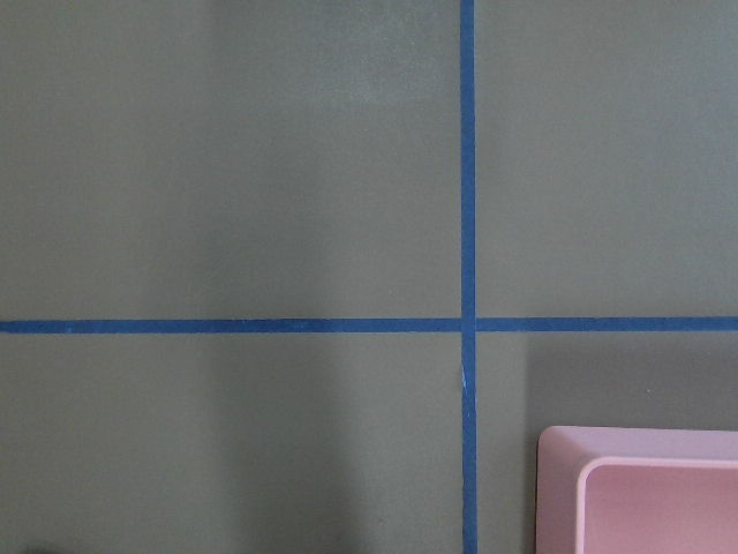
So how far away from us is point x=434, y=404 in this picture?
About 0.381 meters from the camera.
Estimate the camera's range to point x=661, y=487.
It's roughly 0.372 meters from the lens.
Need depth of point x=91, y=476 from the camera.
Its depth is about 0.386 meters.
